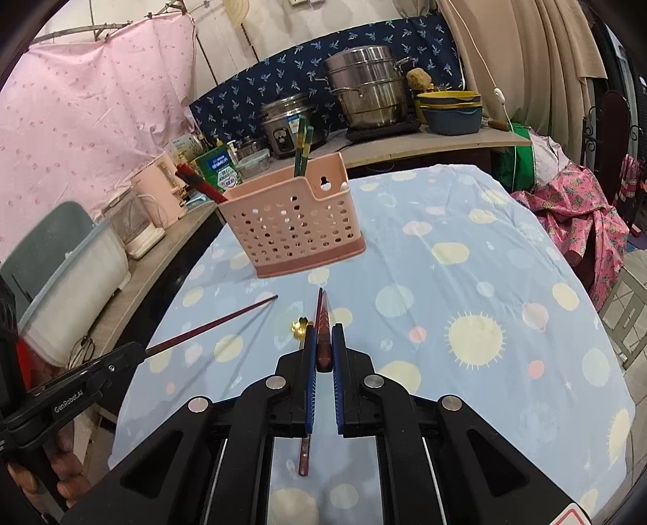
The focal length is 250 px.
Let me check the distance from the spot at (x=416, y=124) to the spot at (x=348, y=388). Measure in cm. Say it as you would aloud.
Answer: ninety-three centimetres
Which has the lower depth value, the spot at (x=130, y=363) or the spot at (x=525, y=196)?
Answer: the spot at (x=130, y=363)
Which is farther away in this picture, the spot at (x=178, y=302) or the spot at (x=348, y=388)?
Answer: the spot at (x=178, y=302)
If I'm looking through this camera, how far away is the spot at (x=153, y=111), in cm? Say it as you would aloud.
Answer: eighty-two centimetres
